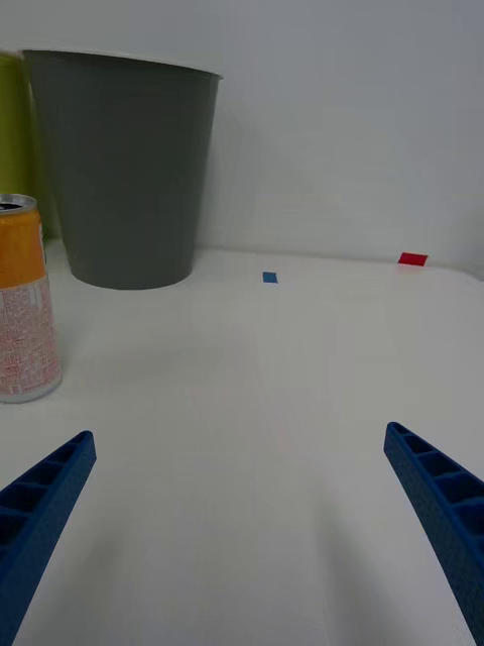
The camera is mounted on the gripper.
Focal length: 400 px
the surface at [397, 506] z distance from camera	22.7 centimetres
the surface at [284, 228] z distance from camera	61.7 centimetres
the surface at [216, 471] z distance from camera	23.9 centimetres
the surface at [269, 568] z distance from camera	18.9 centimetres
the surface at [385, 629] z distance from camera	17.0 centimetres
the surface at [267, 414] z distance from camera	29.0 centimetres
